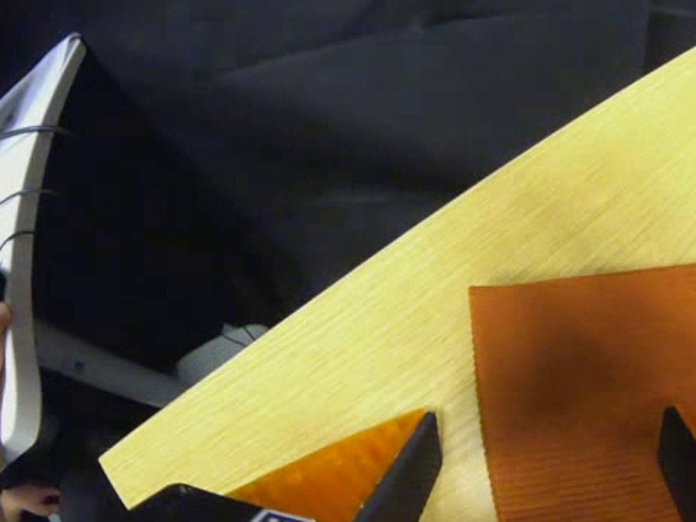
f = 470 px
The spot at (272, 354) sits 7.0 inches from the camera.
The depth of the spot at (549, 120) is 21.3 inches.
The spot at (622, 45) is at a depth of 15.6 inches.
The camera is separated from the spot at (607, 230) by 5.7 inches.
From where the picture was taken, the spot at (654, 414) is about 4.4 inches away.
